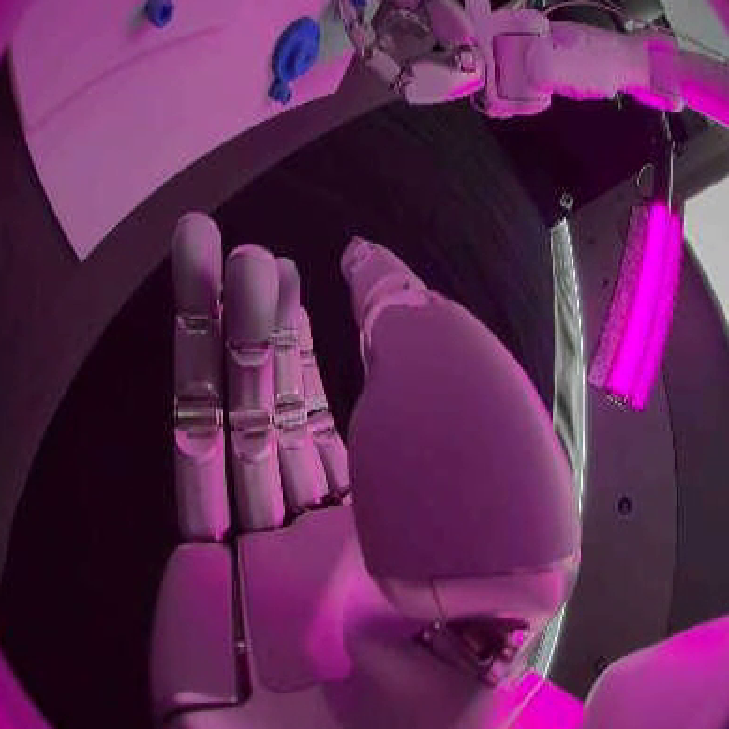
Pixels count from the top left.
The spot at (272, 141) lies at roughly 29.2 centimeters from the camera.
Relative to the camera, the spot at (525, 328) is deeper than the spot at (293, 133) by 112.3 centimeters.
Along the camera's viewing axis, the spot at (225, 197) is 28.1 centimeters out.
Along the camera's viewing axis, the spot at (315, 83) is 25.0 centimeters out.
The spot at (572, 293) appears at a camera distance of 178.0 centimeters.
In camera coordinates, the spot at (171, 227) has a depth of 22.0 centimeters.
